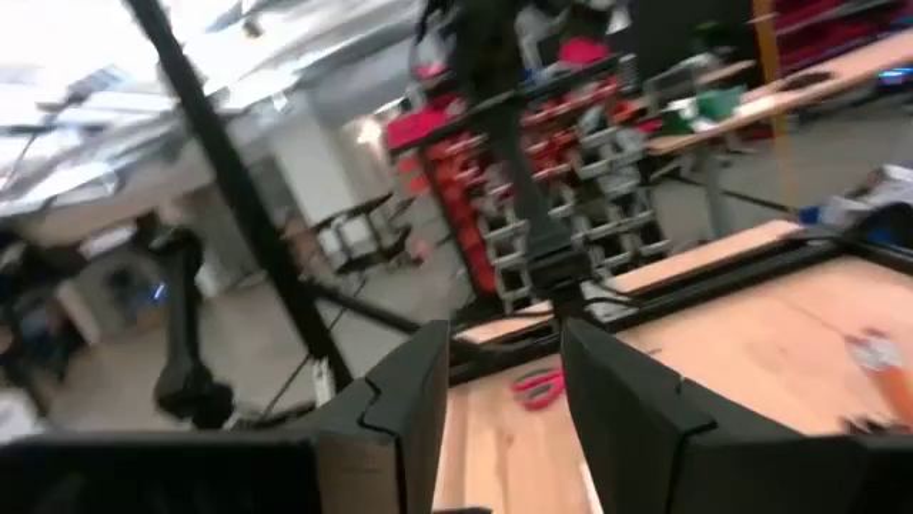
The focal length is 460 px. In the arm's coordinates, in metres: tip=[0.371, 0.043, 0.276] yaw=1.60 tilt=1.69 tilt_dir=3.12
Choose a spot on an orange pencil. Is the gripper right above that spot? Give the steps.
Orange pencil: pixel (873, 349)
Spot straight below the gripper: below the image
Offset right in the image ≈ 0.177 m
Offset up in the image ≈ 0.133 m
Image right, in the arm's axes = (cos(yaw), sin(yaw)) = (cos(1.60), sin(1.60)) = (-0.029, 1.000)
Image up, in the arm's axes = (-sin(yaw), cos(yaw)) = (-1.000, -0.029)
Move = offset right × image right + offset up × image up = 0.177 × (-0.029, 1.000) + 0.133 × (-1.000, -0.029) = (-0.138, 0.173) m
Goal = tip + move = (0.371, 0.043) + (-0.138, 0.173) = (0.233, 0.216) m
Length of the move = √((-0.138)² + 0.173²) = 0.221 m
Lined up (within 0.02 m)? 0.221 ≥ 0.02, so no
